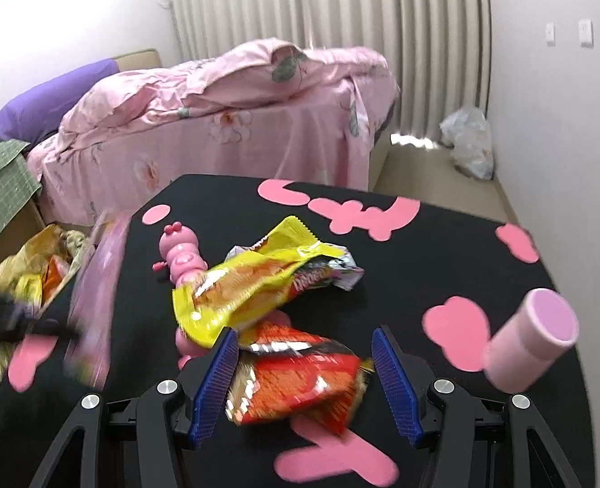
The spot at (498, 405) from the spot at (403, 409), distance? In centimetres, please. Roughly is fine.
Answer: Around 3 centimetres
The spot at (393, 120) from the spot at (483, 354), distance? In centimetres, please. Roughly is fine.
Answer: Around 218 centimetres
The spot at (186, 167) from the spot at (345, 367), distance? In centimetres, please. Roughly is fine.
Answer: Around 60 centimetres
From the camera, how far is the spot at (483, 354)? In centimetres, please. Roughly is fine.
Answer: Around 17 centimetres
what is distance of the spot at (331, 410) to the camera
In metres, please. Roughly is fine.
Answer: Around 0.13 metres
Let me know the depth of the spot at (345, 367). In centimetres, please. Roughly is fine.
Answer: Around 14 centimetres
